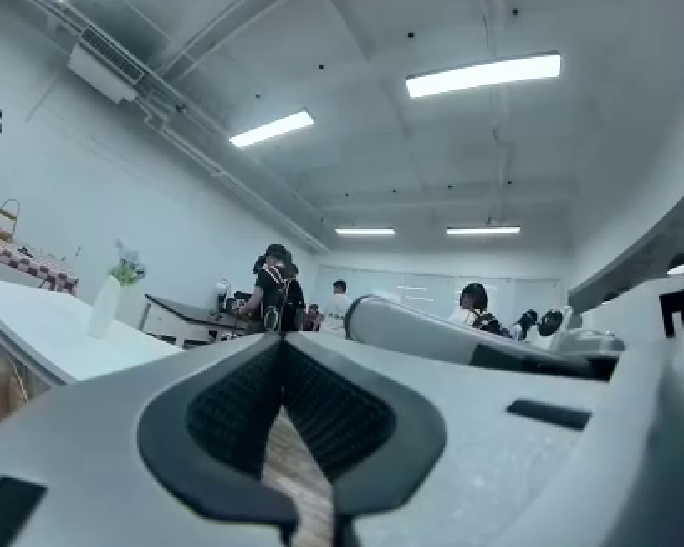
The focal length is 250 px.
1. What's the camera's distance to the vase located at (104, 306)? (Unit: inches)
Roughly 22.7 inches
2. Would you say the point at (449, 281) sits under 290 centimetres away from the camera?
No
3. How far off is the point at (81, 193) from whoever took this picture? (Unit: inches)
Roughly 76.2 inches
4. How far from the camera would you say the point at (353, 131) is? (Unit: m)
Roughly 3.352 metres
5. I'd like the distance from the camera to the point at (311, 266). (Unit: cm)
Roughly 671.2 centimetres
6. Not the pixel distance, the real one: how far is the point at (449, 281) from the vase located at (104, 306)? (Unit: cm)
Roughly 549.9 centimetres
